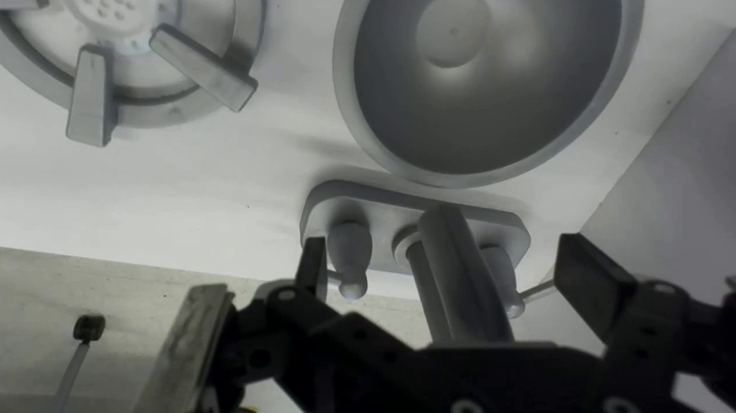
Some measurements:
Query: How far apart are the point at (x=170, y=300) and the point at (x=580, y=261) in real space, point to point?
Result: 93.4 centimeters.
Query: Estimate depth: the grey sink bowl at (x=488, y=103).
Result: 25.2 centimeters.
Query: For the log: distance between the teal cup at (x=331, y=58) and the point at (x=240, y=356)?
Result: Not in this picture.
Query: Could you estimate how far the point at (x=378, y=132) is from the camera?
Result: 24.5 centimeters.
